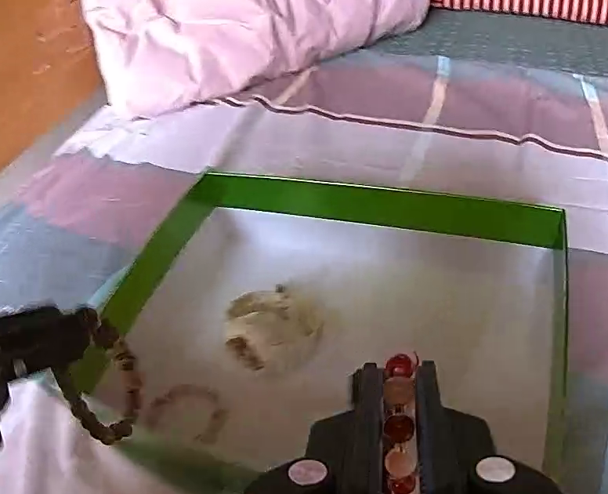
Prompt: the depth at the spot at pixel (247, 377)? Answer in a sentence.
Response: Seen from the camera, the spot at pixel (247, 377) lies at a depth of 318 mm.

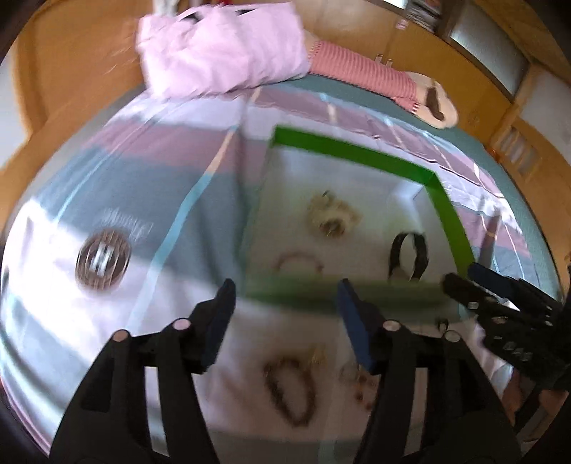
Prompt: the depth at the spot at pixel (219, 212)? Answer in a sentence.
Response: Seen from the camera, the spot at pixel (219, 212) lies at a depth of 255 mm.

